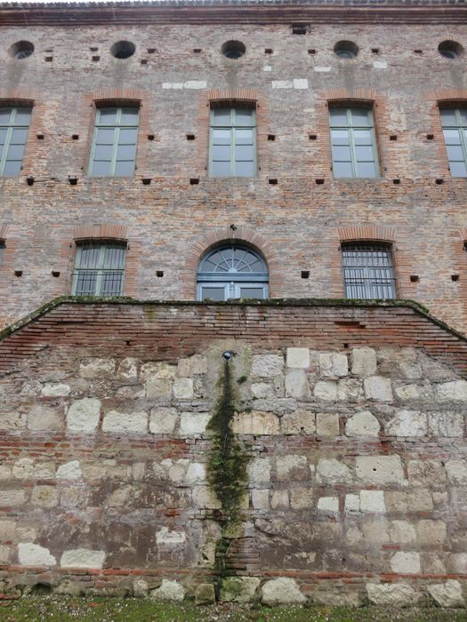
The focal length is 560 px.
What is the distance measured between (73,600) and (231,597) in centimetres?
156

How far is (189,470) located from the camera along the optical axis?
603 centimetres

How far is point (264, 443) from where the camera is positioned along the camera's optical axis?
6.14 m

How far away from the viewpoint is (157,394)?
639 centimetres

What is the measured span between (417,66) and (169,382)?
1223 centimetres

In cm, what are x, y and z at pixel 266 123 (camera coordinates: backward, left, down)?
(-1381, -82, -466)

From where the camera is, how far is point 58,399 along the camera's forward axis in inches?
250

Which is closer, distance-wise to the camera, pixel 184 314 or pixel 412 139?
pixel 184 314

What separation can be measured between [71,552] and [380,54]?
46.3 feet

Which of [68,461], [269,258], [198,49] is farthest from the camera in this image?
[198,49]

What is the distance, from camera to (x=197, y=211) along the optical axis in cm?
1284

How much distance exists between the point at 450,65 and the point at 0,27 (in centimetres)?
1226

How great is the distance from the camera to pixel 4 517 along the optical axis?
229 inches

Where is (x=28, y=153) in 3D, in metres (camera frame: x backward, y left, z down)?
(-13.64, 5.03, -3.88)

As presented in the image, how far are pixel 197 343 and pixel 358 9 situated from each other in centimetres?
1255

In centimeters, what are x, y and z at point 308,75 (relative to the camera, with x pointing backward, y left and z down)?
(-1446, -195, -615)

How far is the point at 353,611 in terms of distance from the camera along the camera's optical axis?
17.7 feet

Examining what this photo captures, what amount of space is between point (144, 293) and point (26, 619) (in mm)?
7468

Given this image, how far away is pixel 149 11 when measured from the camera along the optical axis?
15070mm

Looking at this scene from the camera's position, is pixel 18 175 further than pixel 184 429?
Yes

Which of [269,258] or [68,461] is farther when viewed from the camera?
[269,258]

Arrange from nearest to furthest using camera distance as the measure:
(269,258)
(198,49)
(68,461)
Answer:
1. (68,461)
2. (269,258)
3. (198,49)

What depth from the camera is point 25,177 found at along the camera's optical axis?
13305mm
